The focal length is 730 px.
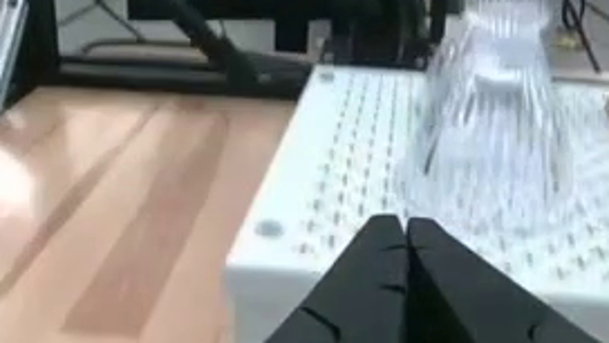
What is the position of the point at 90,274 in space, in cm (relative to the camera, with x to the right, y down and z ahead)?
(-13.2, 6.3, 46.3)

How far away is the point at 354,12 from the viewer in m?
0.756

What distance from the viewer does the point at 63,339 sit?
0.406 m

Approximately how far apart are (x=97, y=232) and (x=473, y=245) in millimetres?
336

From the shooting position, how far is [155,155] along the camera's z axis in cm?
62.9

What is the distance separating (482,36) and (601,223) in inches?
3.06

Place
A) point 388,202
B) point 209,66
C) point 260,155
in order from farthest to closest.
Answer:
1. point 209,66
2. point 260,155
3. point 388,202

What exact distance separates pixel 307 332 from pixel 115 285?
404 millimetres

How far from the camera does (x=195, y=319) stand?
0.425 meters

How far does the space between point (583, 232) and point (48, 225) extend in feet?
1.252

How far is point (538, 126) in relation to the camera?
0.253 meters

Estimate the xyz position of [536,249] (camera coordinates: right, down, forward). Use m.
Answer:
(0.076, 0.025, 0.237)

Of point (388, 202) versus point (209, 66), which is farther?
point (209, 66)

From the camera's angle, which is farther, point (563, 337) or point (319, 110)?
point (319, 110)

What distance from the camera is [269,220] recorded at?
0.249 m

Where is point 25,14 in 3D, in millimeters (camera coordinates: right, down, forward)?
(-282, -160, 746)

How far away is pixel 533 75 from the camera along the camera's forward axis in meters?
0.254

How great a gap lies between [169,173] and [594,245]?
41.1 cm

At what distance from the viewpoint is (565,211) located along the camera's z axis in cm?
26.2

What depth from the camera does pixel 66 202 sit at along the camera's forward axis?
54.8 centimetres

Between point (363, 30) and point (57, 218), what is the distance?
1.245ft

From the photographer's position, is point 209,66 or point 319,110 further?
point 209,66

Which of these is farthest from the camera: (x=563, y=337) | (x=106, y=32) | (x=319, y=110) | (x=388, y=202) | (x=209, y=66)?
(x=106, y=32)
